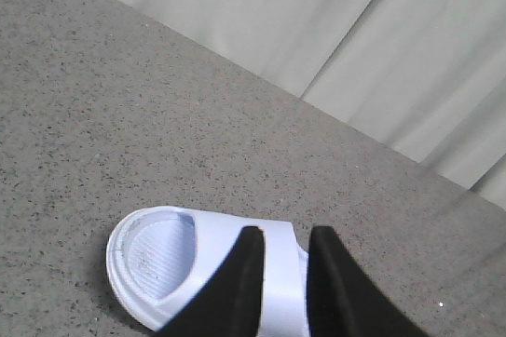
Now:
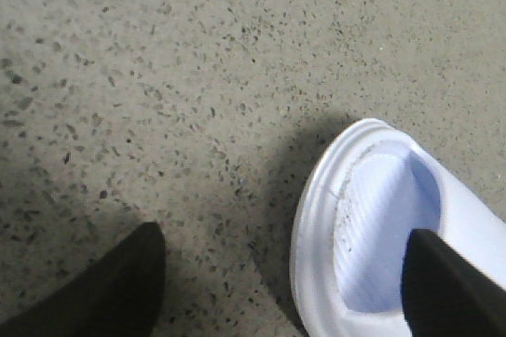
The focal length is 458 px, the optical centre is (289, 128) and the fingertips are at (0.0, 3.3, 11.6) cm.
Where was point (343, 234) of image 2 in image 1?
[146, 270]
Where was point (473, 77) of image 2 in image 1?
[230, 156]
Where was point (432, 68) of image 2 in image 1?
[193, 165]
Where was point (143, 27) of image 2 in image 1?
out of view
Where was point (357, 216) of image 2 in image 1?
[154, 259]
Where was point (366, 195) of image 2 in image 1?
[157, 246]
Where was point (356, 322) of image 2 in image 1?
[164, 302]
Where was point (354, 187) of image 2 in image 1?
[143, 245]
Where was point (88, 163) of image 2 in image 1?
out of view
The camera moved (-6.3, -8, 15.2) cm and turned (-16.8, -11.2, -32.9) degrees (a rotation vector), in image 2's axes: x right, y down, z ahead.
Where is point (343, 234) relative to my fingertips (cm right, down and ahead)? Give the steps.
Same point in image 1: (146, 270)
Lens distortion: small
Without the rotation = (146, 270) rotated by (16.8, 11.2, 32.9) degrees = (224, 66)
Shift in y = 66 - 234 = -168 px
Pixels from centre = 66 - 128 = -62 px
Depth = (focal length * move down - pixels from centre * move ahead) / shift = (458 * (-8) - (-62) * 15.2) / (-168) = (-3664 - (-942.4)) / (-168) = -2721.6 / (-168) = 16.2 cm
Right of the camera = (x - centre x) * depth / focal length = (343 - 289) * 16.2 / 458 = 1.9 cm
Down from the camera = (y - centre y) * depth / focal length = (234 - 128) * 16.2 / 458 = 3.7 cm
Offset = (right, down, depth) - fingertips = (1.9, 3.7, 16.2) - (0.0, 3.3, 11.6) = (1.9, 0.4, 4.6) cm
If I closed now, would that point be between the fingertips? no
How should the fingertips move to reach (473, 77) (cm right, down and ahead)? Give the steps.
Same point in image 1: (230, 156)
Lens distortion: small
Without the rotation = (230, 156) rotated by (16.8, 11.2, 32.9) degrees = (348, 15)
Shift in x = 348 - 473 = -125 px
Pixels from centre = 348 - 289 = 59 px
Depth = (focal length * move right - pixels from centre * move ahead) / shift = (458 * (-6.3) - 59 * 15.2) / (-125) = (-2885.4 - 896.8) / (-125) = -3782.2 / (-125) = 30.3 cm
Right of the camera = (x - centre x) * depth / focal length = (473 - 289) * 30.3 / 458 = 12.2 cm
Down from the camera = (y - centre y) * depth / focal length = (77 - 128) * 30.3 / 458 = -3.4 cm
Offset = (right, down, depth) - fingertips = (12.2, -3.4, 30.3) - (0.0, 3.3, 11.6) = (12.2, -6.7, 18.7) cm
If I closed now, would that point be between the fingertips? no
